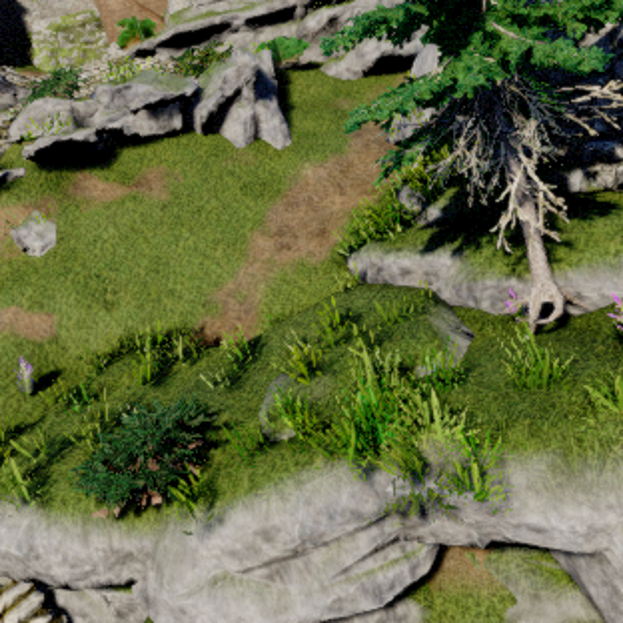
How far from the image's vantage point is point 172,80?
1755 cm

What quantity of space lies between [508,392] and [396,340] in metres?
2.32

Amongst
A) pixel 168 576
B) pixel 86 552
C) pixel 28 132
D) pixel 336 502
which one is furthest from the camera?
pixel 28 132

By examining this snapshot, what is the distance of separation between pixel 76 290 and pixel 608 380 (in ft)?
37.2

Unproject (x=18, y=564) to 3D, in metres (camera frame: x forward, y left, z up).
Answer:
(9.68, 4.40, -3.70)

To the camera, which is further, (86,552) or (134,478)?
(86,552)

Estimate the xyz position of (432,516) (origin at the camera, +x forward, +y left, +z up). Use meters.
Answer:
(7.57, -1.23, -2.14)

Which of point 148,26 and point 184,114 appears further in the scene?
point 148,26

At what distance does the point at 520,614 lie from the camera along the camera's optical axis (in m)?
7.81

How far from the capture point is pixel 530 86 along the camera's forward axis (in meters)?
9.93

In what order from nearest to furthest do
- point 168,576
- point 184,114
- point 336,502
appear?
point 336,502, point 168,576, point 184,114

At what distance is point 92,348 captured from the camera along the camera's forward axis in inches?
549

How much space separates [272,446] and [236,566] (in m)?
1.52

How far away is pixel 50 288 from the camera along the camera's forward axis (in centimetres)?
1450

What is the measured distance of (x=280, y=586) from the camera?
7787 millimetres

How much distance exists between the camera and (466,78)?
24.7 ft

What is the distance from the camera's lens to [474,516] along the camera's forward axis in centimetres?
734

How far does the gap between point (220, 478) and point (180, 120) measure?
12.2 metres

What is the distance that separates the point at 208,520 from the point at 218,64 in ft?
50.8

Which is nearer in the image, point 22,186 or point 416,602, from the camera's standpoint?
point 416,602

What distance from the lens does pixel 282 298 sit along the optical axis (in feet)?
46.9

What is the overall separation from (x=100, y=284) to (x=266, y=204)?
4723mm

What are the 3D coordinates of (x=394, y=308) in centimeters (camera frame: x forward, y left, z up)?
(1044, -124, 12)
